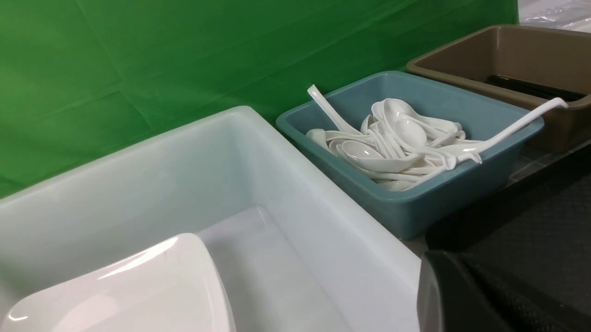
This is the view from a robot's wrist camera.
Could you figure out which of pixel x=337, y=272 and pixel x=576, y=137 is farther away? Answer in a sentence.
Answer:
As for pixel x=337, y=272 and pixel x=576, y=137, the farther away is pixel x=576, y=137.
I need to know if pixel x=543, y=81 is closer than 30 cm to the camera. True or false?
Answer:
False
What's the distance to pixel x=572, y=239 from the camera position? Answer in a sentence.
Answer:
Pixel x=572, y=239 is at a depth of 42.9 cm.
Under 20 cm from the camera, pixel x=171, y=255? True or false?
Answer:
False
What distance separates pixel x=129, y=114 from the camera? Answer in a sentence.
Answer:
The range from the camera to pixel x=129, y=114 is 54.9 cm.
